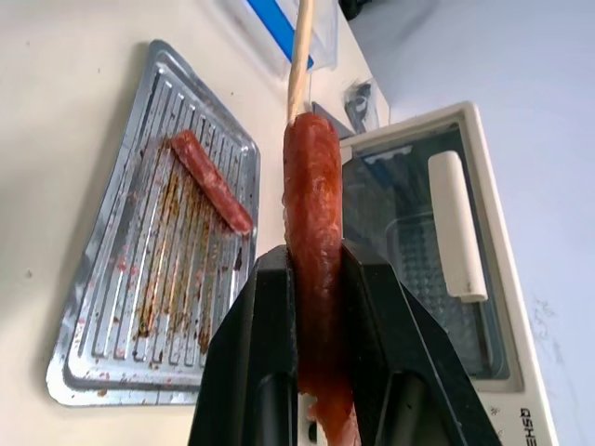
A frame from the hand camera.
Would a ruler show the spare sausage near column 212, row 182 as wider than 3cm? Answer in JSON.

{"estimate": false}

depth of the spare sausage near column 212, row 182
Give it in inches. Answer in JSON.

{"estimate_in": 10.1}

